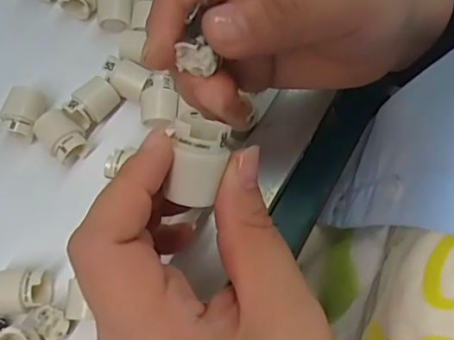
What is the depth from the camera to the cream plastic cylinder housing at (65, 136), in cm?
26.7
